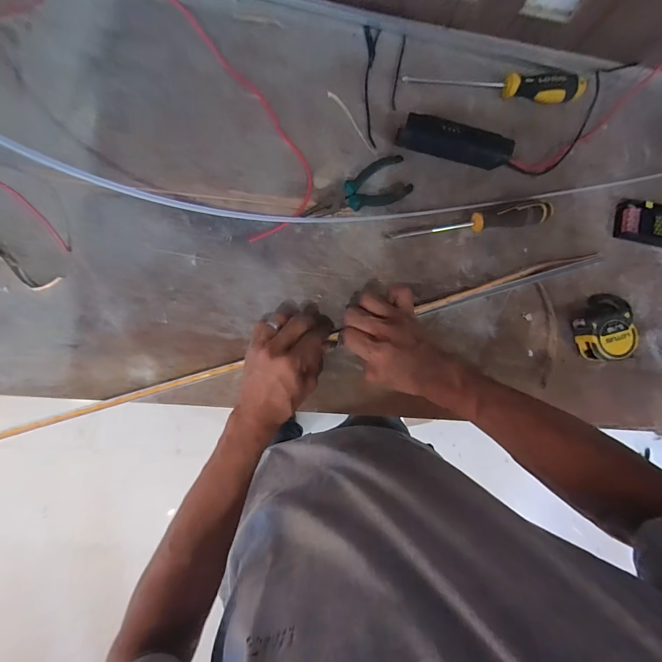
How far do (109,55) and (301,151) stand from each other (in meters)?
0.253

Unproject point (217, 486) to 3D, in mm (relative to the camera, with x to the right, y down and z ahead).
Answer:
(-113, 155, 331)

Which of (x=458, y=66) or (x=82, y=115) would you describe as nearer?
(x=82, y=115)

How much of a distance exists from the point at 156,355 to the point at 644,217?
0.684 metres

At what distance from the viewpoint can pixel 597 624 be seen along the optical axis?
18.2 cm

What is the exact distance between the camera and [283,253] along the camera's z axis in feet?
1.408

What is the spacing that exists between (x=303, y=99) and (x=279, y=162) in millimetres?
91

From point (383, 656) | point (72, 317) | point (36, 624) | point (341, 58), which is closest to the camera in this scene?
point (383, 656)

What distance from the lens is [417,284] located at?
0.448 m

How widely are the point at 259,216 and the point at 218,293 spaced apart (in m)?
0.111

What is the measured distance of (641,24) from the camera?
0.435 meters

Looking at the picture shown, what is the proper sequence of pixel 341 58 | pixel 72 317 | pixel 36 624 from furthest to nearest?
1. pixel 36 624
2. pixel 341 58
3. pixel 72 317

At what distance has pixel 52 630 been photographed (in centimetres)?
129.6

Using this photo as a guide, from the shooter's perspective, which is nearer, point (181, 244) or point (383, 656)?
point (383, 656)

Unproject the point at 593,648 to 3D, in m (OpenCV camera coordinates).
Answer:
(0.136, 0.164, 0.172)

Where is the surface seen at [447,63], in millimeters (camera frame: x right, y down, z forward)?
(161, -370, 460)

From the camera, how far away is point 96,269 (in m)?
0.400

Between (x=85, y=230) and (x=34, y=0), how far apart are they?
28.8 cm

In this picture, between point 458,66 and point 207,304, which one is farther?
point 458,66

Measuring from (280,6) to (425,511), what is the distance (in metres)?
0.621

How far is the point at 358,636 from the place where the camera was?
0.196m

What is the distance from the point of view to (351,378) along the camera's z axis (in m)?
0.422

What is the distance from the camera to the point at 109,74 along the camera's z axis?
40.6 cm
